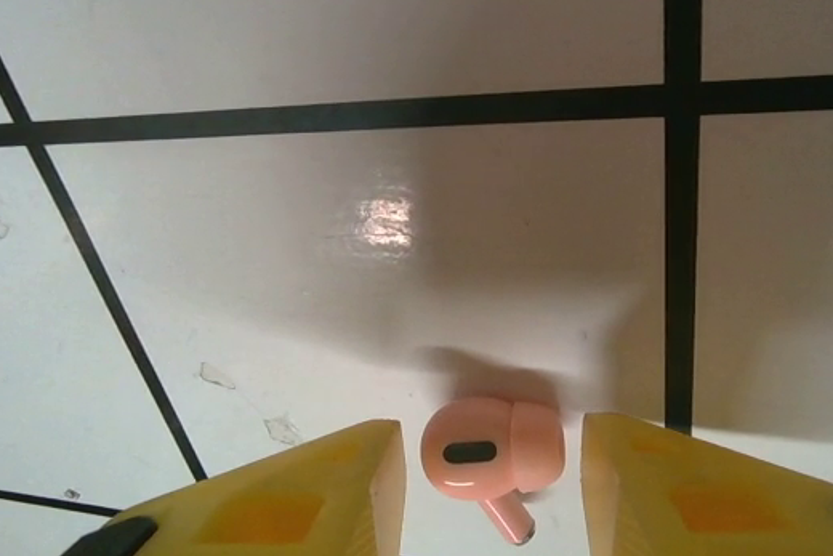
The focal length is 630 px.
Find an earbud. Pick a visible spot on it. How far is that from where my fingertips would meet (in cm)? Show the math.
Where the fingertips would meet: pixel (490, 450), depth: about 9.3 cm
Earbud: pixel (489, 447), depth: about 9.8 cm
Ahead = object depth - fingertip depth = 9.8 - 9.3 = 0.5 cm
Right of the fingertips: about 0.0 cm
Down from the fingertips: about 0.2 cm
Total distance = sqrt(ahead^2 + right^2 + down^2) = sqrt(0.5^2 + 0.0^2 + 0.2^2) = 0.5 cm
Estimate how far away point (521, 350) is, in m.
0.097
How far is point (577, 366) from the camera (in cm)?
9.6
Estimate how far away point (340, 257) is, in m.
0.097
